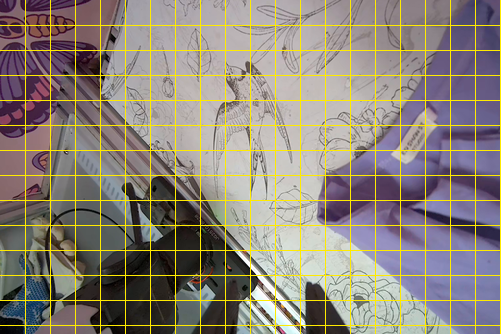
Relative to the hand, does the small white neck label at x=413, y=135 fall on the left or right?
right

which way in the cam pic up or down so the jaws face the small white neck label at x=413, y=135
up

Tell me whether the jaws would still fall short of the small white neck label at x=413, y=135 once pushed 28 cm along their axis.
no

